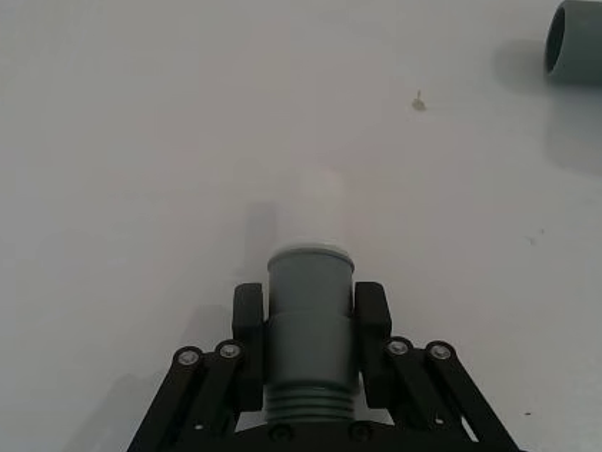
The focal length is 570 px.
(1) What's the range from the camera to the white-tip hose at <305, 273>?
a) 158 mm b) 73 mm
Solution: a
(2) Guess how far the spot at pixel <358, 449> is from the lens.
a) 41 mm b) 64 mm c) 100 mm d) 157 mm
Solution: c
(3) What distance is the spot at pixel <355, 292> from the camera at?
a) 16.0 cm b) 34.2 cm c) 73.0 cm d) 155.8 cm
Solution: a
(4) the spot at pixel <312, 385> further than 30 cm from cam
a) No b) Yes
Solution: a
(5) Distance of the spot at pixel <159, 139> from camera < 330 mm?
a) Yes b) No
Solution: a
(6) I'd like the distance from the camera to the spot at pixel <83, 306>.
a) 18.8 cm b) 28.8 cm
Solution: a
